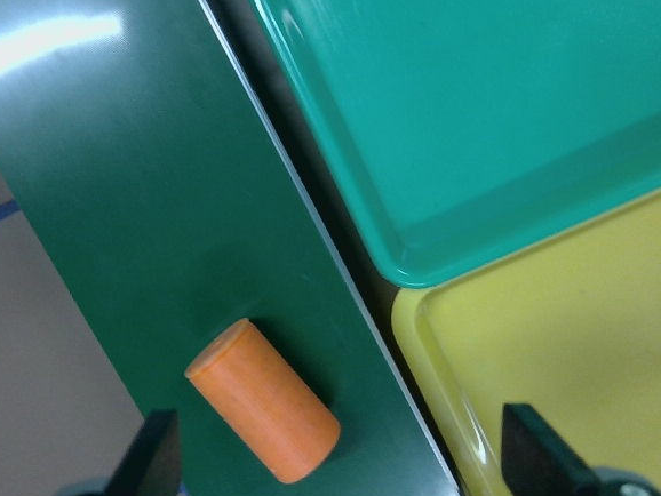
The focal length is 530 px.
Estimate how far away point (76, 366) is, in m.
0.395
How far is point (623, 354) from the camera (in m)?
0.358
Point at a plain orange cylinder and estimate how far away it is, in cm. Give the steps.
Location: (240, 373)
Endpoints: (212, 341), (319, 463)
Span in pixels = √((319 − 212)² + (463 − 341)²) = 162 px
Physical span ≈ 8.8 cm
Distance = focal length × physical span / span in pixels = 530 × 8.8 / 162 = 28.8 cm
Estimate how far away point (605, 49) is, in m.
0.323
